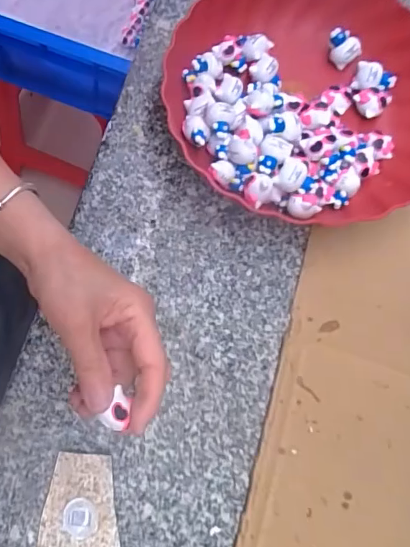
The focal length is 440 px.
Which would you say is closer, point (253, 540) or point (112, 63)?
point (253, 540)

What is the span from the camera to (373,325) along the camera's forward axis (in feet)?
1.40

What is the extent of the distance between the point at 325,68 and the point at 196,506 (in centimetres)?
41.2

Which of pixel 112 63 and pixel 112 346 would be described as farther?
pixel 112 63

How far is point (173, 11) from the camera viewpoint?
0.44 metres

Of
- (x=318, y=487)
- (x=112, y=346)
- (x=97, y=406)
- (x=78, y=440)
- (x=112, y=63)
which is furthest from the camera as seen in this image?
(x=112, y=63)

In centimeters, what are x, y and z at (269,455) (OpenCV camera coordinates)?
(4.3, 14.0, 38.0)

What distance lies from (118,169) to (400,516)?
1.175 feet

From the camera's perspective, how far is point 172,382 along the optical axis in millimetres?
377

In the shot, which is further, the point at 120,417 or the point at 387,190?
the point at 387,190

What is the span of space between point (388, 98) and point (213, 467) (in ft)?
1.18

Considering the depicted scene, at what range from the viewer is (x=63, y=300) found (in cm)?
26.1

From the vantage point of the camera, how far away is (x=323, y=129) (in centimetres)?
40.6

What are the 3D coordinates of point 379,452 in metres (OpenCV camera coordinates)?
(0.129, 0.139, 0.405)

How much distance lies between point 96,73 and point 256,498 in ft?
1.67

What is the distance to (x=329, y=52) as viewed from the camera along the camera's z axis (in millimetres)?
450

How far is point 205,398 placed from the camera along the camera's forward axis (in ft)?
1.25

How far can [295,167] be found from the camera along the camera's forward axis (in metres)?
0.38

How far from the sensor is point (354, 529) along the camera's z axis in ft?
1.27

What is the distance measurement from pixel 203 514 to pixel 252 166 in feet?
0.93

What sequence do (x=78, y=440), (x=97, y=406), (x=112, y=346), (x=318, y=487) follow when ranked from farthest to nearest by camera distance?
(x=318, y=487)
(x=78, y=440)
(x=112, y=346)
(x=97, y=406)

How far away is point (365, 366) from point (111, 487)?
231 mm

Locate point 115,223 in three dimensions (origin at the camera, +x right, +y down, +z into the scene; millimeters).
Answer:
(-83, -45, 387)
